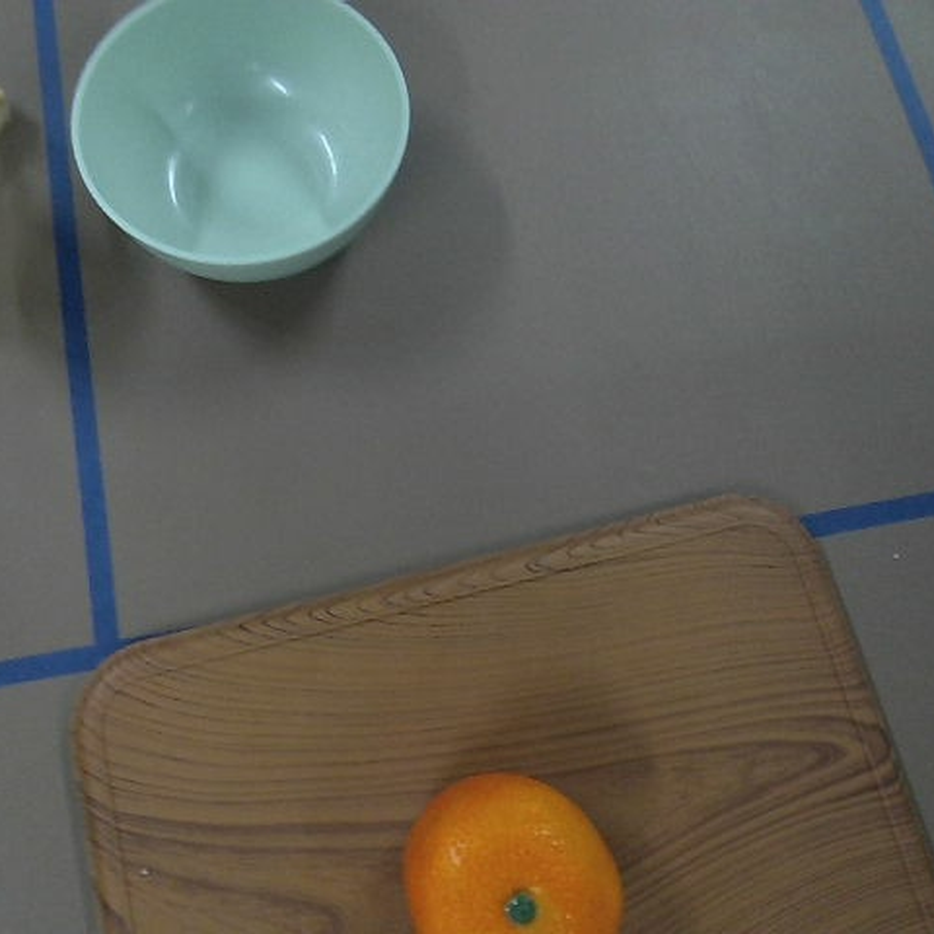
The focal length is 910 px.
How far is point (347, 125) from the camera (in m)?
0.398
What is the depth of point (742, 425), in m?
0.384
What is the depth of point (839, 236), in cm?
40.6
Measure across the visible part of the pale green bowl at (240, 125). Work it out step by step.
Actual size: about 13.3 cm
Opposite edges: (72, 141), (405, 141)
Size in pixels = 405 - 72 = 333 px
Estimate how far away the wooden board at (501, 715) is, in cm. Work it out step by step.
Actual size: about 30.8 cm
Opposite edges: (78, 715), (880, 715)
Size in pixels = 880 - 78 = 802 px
Depth = focal length * actual size / size in pixels = 910 * 30.8 / 802 = 34.9 cm
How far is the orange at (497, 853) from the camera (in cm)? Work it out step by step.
Actual size: about 6.7 cm
Opposite edges: (405, 853), (610, 853)
Size in pixels = 610 - 405 = 205 px
Depth = focal length * actual size / size in pixels = 910 * 6.7 / 205 = 29.7 cm
